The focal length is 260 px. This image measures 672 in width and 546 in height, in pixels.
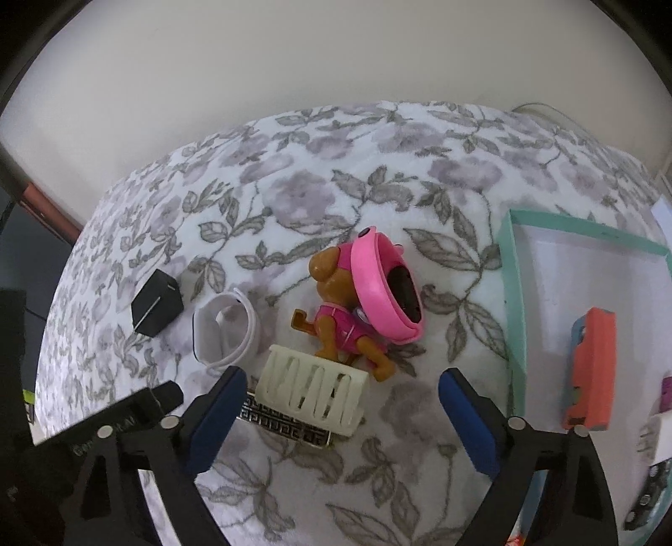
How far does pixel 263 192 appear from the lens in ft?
0.77

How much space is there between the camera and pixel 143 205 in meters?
0.32

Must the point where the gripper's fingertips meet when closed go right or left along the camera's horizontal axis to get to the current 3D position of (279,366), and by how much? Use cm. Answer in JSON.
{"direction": "left", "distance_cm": 3.0}

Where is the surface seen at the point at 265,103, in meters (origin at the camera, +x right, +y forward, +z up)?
(-0.121, 0.318, 0.310)

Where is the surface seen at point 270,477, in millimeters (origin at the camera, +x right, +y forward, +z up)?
(-46, 133, -118)

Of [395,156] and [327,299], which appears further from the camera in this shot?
[395,156]

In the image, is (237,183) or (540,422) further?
(237,183)

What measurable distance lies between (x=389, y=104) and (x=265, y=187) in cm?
19.8

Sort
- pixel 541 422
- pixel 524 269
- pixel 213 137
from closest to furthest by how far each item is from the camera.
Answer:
pixel 541 422
pixel 524 269
pixel 213 137

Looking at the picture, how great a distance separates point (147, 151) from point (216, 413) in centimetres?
65.2

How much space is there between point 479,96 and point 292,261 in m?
0.35

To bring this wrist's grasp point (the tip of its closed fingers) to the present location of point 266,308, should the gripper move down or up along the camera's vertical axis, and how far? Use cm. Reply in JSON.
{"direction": "up", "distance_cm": 2.8}

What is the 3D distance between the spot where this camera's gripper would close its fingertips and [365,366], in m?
0.03

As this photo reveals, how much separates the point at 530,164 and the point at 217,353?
1.081 ft

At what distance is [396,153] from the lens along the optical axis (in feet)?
0.72

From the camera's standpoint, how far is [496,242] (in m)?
0.16

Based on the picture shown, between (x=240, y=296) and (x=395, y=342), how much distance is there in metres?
0.11

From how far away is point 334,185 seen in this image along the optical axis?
21.7cm

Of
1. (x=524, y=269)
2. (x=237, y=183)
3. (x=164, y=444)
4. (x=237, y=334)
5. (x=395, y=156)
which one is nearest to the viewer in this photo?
(x=164, y=444)

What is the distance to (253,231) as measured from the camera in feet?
0.71

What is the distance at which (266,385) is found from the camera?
11.5 cm

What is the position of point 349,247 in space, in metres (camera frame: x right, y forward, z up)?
(0.005, 0.147, 0.028)

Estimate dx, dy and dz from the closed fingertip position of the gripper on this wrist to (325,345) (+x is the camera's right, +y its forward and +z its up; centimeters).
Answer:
(-0.9, 0.5, 1.0)

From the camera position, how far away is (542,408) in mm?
111

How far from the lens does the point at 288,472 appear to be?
0.437ft

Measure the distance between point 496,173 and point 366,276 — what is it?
6.96 inches

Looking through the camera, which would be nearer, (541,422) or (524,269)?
(541,422)
